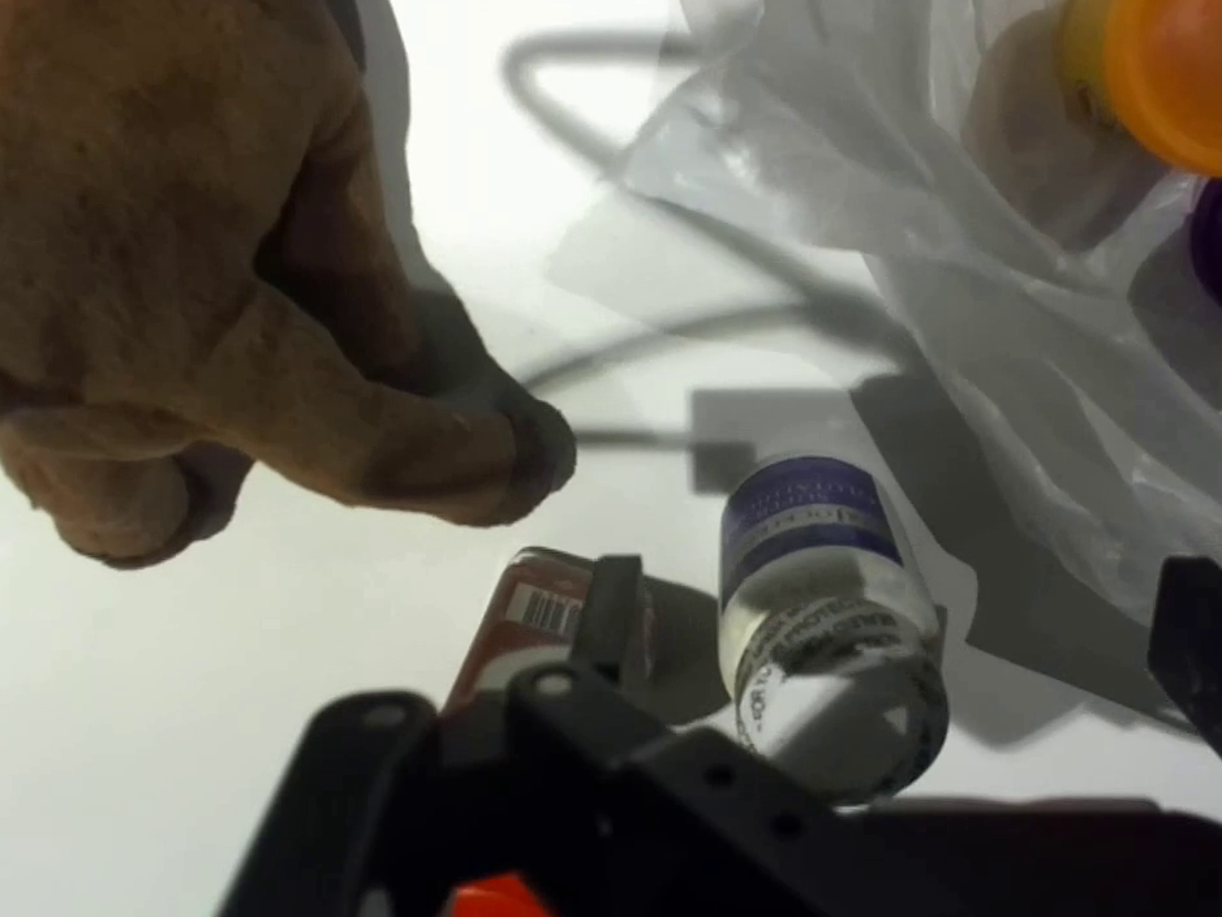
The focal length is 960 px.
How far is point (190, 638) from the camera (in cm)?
27.2
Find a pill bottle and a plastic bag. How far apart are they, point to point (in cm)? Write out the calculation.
Pill bottle: at (830, 636), depth ≈ 17.3 cm
Plastic bag: at (1183, 437), depth ≈ 16.3 cm
Difference in the image plane ≈ 6.9 cm
Depth difference = 17.3 - 16.3 = 1.0 cm
Total distance = sqrt(difference in the image plane^2 + depth difference^2) = sqrt(6.9^2 + 1.0^2) = 7.0 cm
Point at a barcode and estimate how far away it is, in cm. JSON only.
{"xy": [541, 610], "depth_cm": 23.1}
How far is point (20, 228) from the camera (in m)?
0.141
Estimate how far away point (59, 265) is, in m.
0.144
